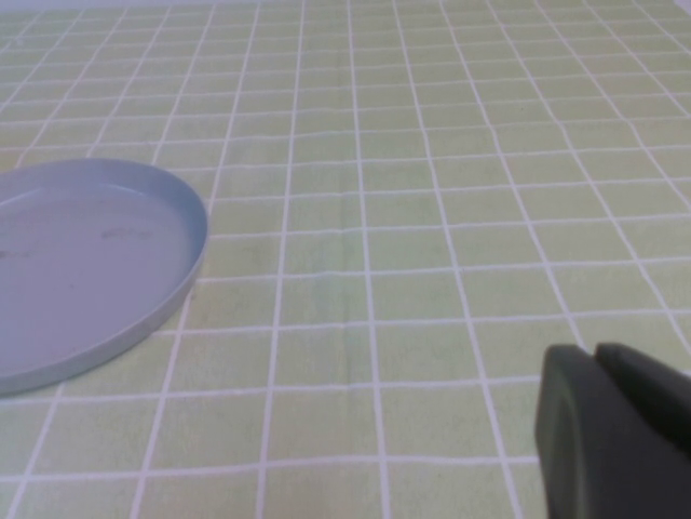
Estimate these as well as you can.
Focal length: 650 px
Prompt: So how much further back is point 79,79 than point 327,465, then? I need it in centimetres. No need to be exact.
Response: About 33 cm further away.

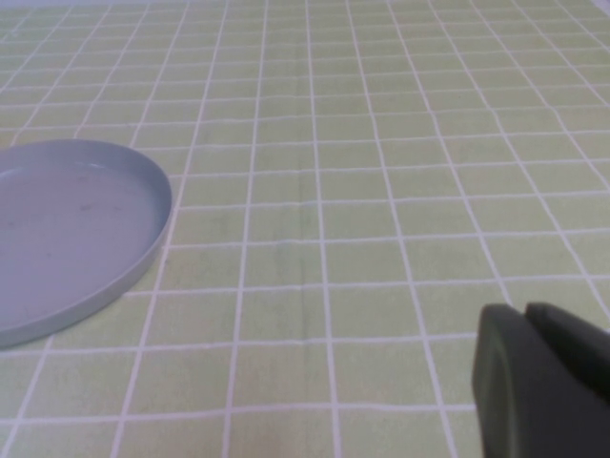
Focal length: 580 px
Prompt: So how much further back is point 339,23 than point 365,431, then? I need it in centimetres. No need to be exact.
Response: About 40 cm further away.

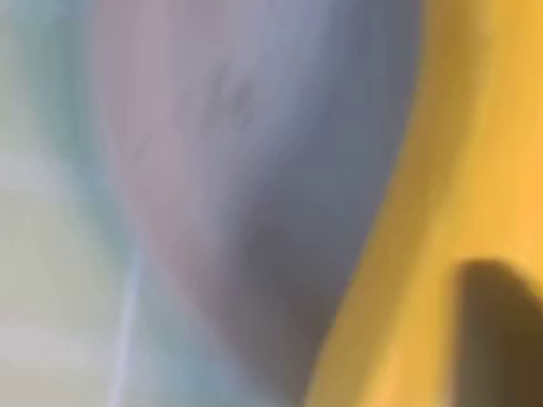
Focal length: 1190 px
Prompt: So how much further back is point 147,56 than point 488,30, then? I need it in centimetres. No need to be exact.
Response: About 5 cm further away.

